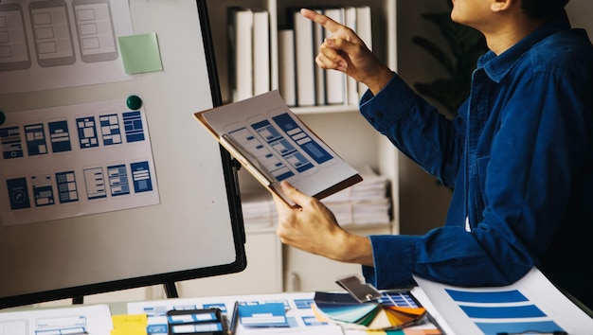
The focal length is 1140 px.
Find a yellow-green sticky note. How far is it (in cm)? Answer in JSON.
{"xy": [140, 53], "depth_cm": 198.6}
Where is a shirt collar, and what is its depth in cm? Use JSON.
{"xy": [520, 48], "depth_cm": 194.0}
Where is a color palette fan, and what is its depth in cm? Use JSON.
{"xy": [369, 310], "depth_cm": 186.7}
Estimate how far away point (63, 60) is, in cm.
195.7
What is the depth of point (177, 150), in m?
2.026
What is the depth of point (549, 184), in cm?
183.1
